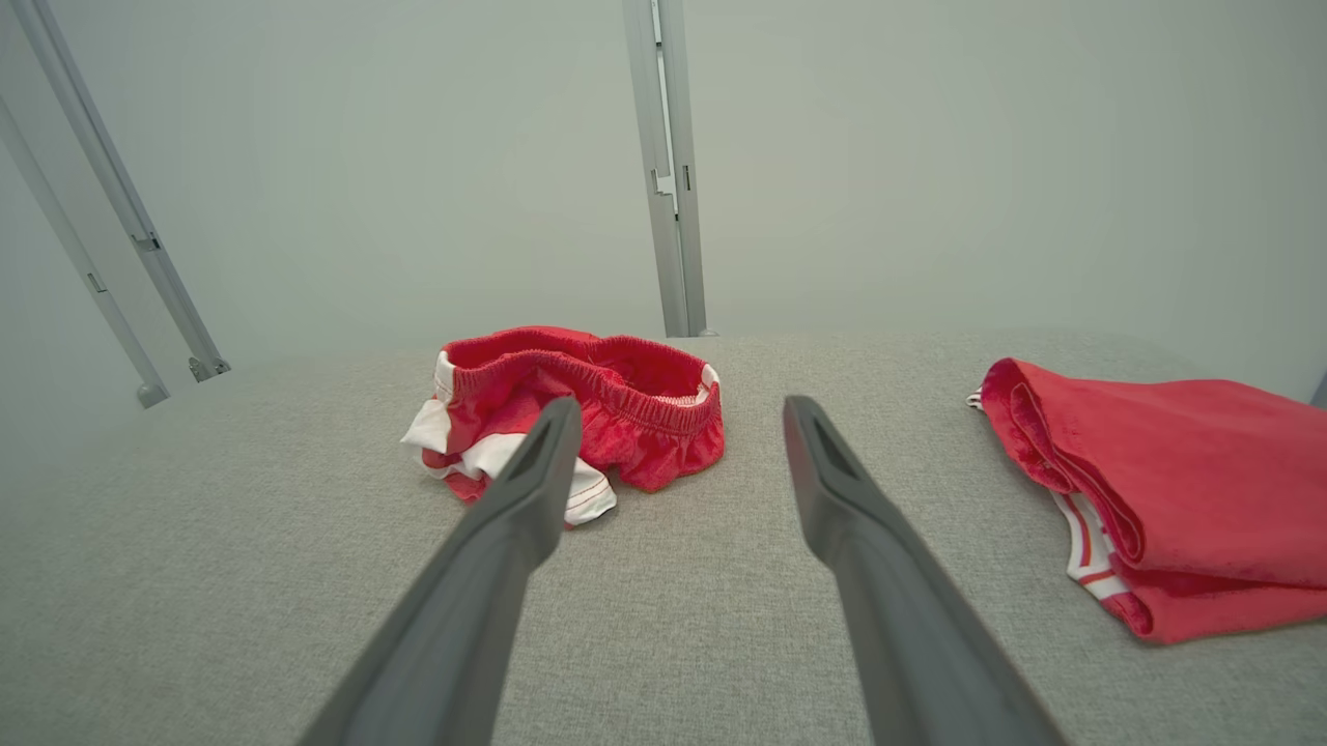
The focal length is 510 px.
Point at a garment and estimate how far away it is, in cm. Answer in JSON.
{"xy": [472, 438], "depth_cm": 29.7}
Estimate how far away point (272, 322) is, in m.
1.013
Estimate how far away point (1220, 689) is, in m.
0.183
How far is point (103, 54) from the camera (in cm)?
81.2
